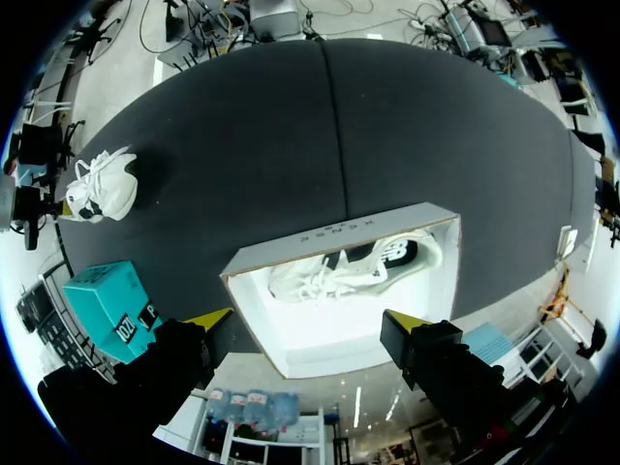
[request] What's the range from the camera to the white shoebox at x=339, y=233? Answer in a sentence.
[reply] The depth is 31.2 cm.
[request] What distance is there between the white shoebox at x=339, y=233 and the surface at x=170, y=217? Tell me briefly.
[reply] Straight line: 34.2 cm.
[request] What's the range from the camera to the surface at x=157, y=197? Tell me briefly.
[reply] 34.0 cm, roughly.
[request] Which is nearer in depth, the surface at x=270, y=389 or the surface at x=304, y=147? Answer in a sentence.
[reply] The surface at x=304, y=147 is closest.
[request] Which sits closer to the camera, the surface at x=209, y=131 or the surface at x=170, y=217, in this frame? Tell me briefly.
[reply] The surface at x=209, y=131, it seems.
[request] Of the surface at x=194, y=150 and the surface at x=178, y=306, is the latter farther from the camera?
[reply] Yep.
